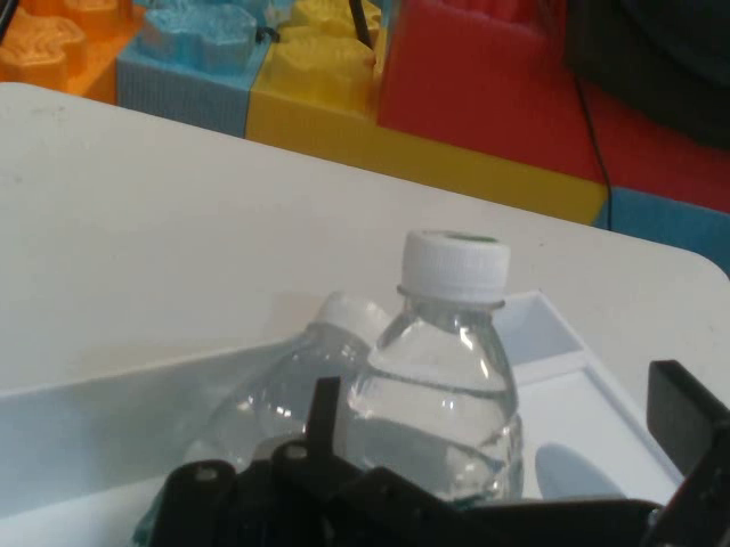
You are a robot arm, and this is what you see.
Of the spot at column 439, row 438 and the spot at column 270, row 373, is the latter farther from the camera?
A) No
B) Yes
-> B)
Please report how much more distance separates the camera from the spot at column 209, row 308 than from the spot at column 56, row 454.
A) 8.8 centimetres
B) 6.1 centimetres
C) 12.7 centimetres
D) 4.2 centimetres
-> C)
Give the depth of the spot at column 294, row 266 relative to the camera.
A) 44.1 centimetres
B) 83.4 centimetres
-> A)
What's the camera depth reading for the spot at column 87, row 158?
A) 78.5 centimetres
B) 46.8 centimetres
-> B)
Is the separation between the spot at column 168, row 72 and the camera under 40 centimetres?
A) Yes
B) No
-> B)
